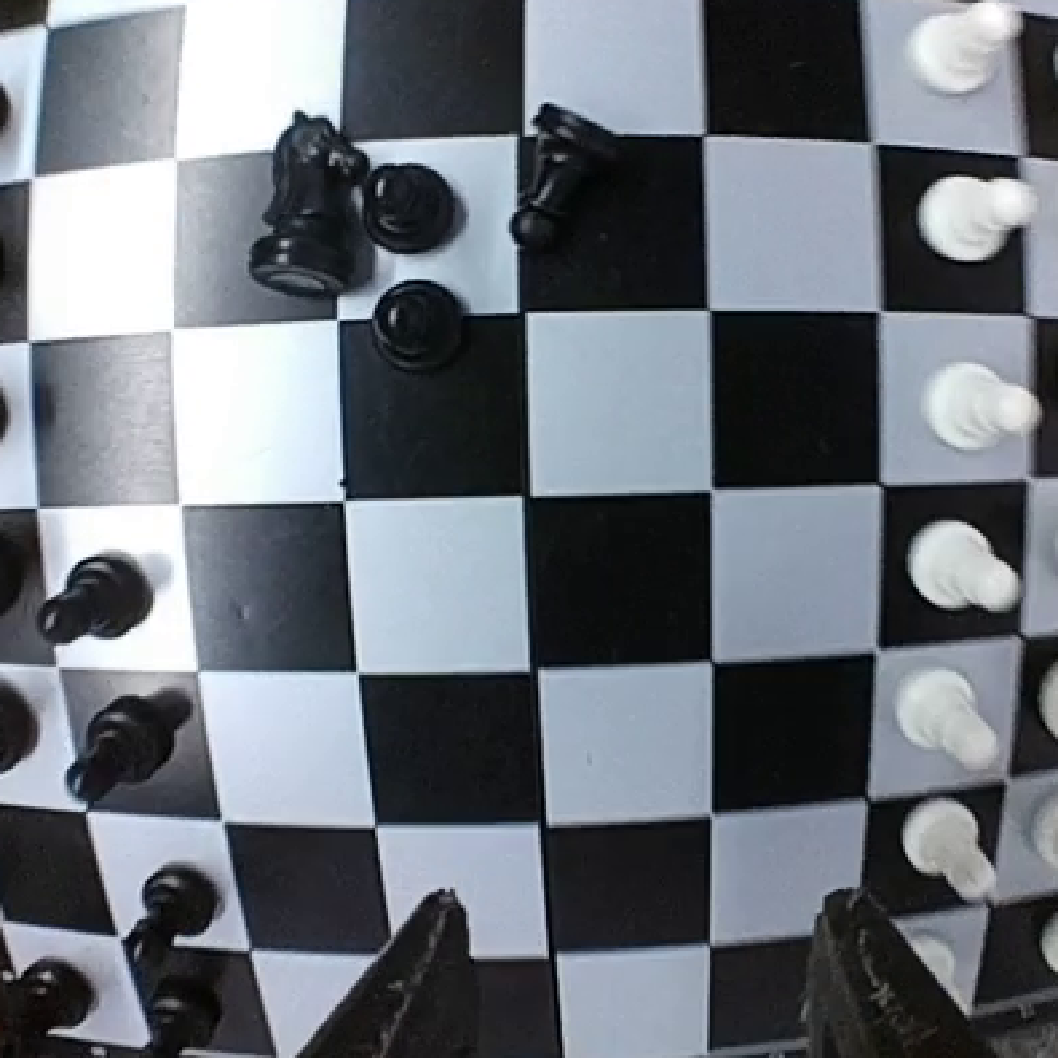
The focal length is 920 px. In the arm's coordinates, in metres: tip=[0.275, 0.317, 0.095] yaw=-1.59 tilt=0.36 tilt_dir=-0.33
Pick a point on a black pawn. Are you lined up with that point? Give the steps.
Black pawn: pixel (105, 601)
Going straight down, the gripper lands at: (601, 715)
Gap right in the picture ≈ -0.090 m
Gap up in the picture ≈ 0.023 m
Picture right, in the arm's axes = (cos(yaw), sin(yaw)) = (cos(-1.59), sin(-1.59)) = (-0.019, -1.000)
Picture up, in the arm's axes = (-sin(yaw), cos(yaw)) = (1.000, -0.019)
Move = gap right × picture right + gap up × picture up = -0.090 × (-0.019, -1.000) + 0.023 × (1.000, -0.019) = (0.025, 0.090) m
New position = tip + move = (0.275, 0.317) + (0.025, 0.090) = (0.300, 0.407) m
Length of the move = √(0.025² + 0.090²) = 0.093 m
Lined up (within 0.02 m)? 0.093 ≥ 0.02, so no
